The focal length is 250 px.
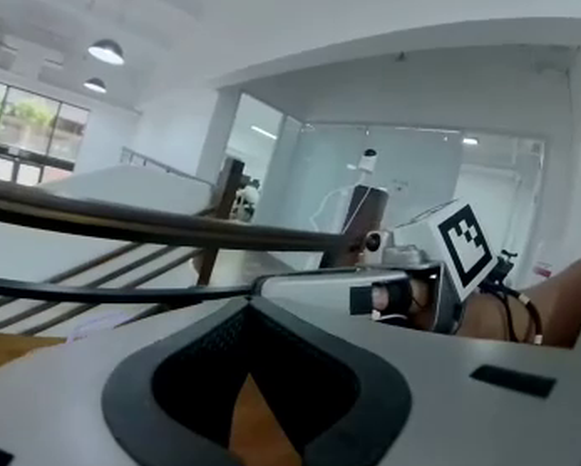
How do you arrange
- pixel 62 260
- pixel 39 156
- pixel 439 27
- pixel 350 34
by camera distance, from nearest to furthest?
pixel 439 27 < pixel 350 34 < pixel 62 260 < pixel 39 156

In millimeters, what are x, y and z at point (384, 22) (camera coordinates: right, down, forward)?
(619, -1196, 1156)

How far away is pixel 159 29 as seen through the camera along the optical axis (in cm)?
341.3

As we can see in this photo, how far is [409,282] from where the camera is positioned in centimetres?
18.5

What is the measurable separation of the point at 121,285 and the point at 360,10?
2.90 metres

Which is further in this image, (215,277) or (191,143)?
(191,143)

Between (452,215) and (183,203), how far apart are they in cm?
236.8

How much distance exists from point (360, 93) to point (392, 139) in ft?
2.53

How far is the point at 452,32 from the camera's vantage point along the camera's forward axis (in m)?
0.99

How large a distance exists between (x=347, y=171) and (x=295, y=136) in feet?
3.98

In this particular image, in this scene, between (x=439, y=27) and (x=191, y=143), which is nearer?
(x=439, y=27)

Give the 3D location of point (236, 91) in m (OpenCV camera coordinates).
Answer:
(-0.727, -1.995, 3.140)

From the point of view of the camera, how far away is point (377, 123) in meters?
3.31

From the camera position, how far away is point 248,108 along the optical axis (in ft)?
13.26

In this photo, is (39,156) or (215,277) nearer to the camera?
(215,277)

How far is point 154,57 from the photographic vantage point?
14.087 feet

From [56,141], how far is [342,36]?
307.43 inches

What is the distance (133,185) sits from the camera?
1820 millimetres

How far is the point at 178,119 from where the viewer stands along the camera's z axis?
3799mm

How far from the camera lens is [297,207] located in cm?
429.0

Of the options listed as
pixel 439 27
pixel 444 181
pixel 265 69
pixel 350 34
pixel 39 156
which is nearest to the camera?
pixel 439 27

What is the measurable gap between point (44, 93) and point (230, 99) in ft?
19.78

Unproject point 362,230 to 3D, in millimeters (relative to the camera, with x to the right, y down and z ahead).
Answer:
(386, -7, 1381)
